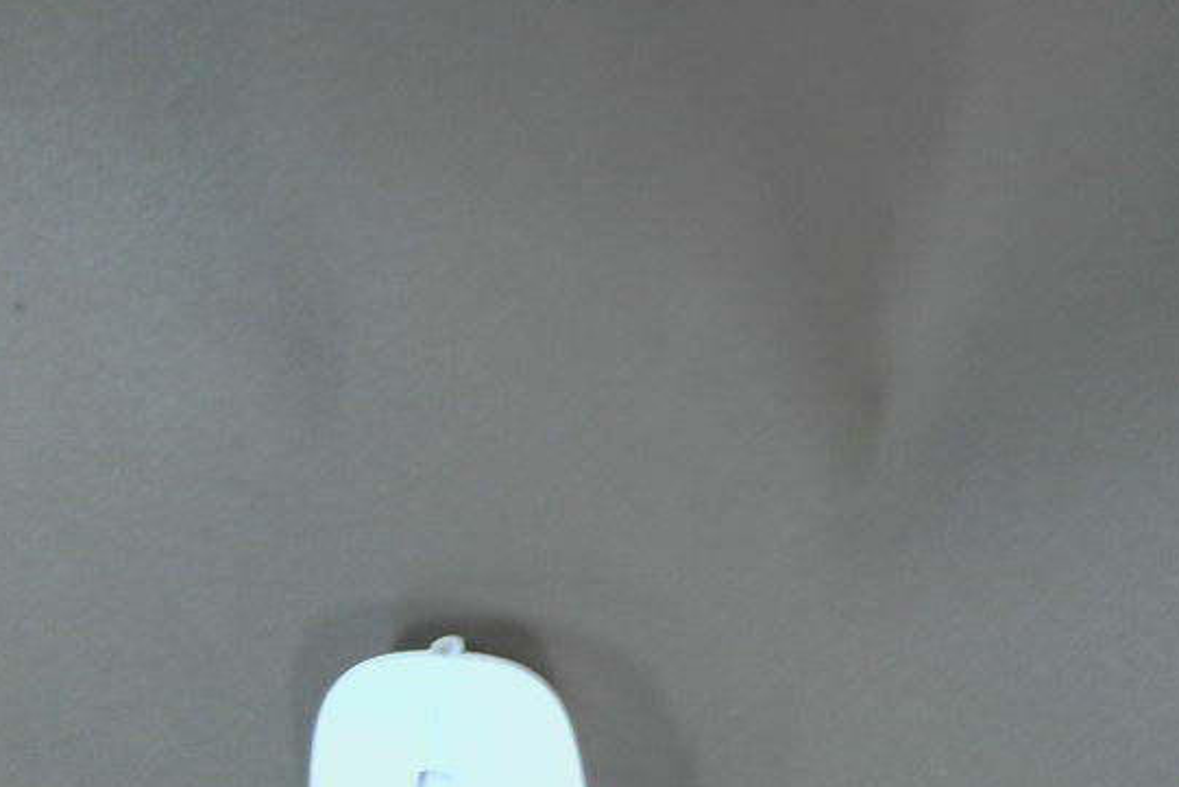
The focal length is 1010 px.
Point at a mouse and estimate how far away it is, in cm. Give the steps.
Pixel: (447, 718)
Opposite edges: (319, 713), (567, 713)
Apparent size = 567 - 319 = 248 px
True size ~ 5.1 cm
Depth = focal length * true size / apparent size = 1010 * 5.1 / 248 = 20.8 cm
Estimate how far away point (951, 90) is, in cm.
16.9
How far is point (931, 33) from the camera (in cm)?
16.7
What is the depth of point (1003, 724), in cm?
20.0
